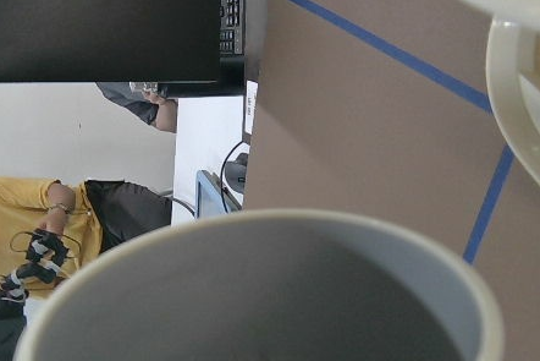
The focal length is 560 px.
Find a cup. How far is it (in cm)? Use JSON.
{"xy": [281, 348], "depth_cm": 14.6}
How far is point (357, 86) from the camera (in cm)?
53.4
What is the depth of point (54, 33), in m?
0.687
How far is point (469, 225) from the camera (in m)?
0.416
